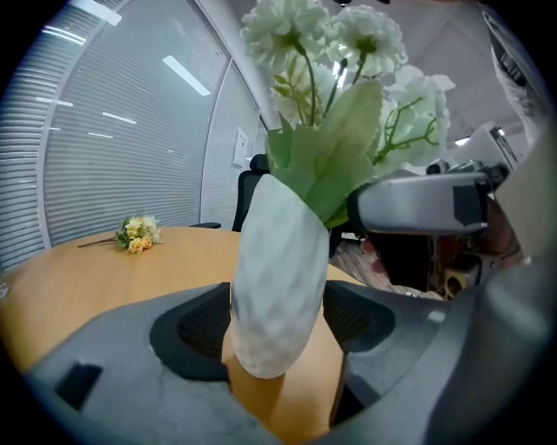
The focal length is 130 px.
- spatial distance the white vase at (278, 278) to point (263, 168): 97.1 centimeters
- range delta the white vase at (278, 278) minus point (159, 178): -59.7 centimeters
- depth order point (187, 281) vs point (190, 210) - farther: point (190, 210)
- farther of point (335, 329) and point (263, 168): point (263, 168)
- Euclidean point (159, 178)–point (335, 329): 106.8 centimeters
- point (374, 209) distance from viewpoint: 5.7 centimeters
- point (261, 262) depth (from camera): 6.4 centimeters
